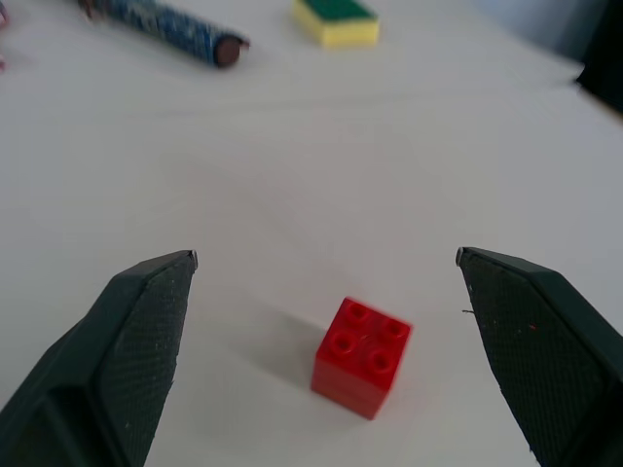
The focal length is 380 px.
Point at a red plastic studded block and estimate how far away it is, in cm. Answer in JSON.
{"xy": [362, 356], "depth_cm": 15.0}
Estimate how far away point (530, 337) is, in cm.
7.3
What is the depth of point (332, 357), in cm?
15.0
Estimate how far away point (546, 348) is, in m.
0.068
